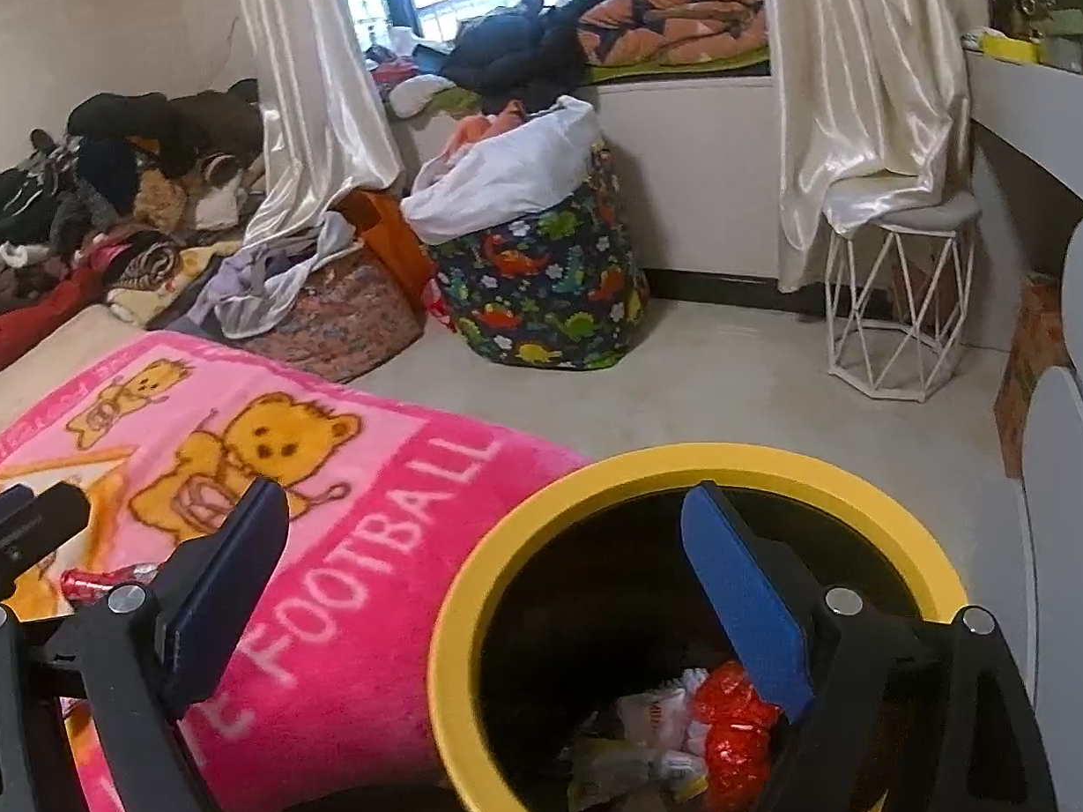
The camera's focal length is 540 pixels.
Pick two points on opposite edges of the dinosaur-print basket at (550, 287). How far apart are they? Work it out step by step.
True size ~ 49.6 cm
Opposite edges: (444, 302), (631, 247)
Apparent size = sqrt((631 - 444)**2 + (302 - 247)**2) = 195 px
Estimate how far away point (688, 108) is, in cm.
119.7
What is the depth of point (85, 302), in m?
1.370
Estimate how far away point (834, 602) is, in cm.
6.7
